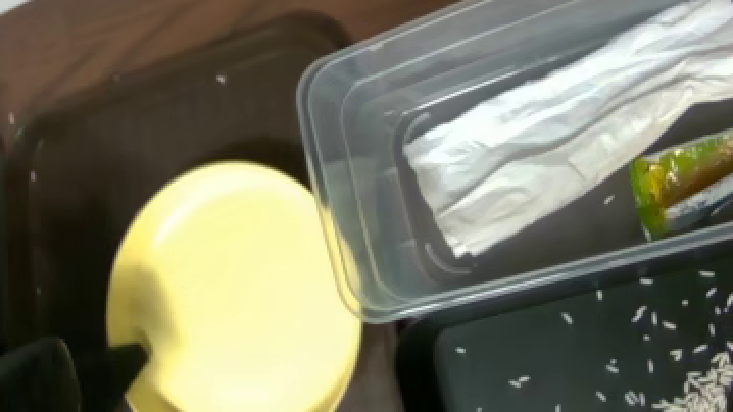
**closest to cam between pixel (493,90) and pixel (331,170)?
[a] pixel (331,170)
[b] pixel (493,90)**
[a] pixel (331,170)

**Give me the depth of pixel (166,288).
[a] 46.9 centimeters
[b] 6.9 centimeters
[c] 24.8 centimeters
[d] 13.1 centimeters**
[a] 46.9 centimeters

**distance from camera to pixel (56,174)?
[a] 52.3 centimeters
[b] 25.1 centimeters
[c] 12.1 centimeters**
[a] 52.3 centimeters

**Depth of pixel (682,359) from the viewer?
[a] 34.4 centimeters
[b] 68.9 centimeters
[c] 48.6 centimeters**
[a] 34.4 centimeters

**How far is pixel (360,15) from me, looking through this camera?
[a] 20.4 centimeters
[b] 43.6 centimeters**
[b] 43.6 centimeters

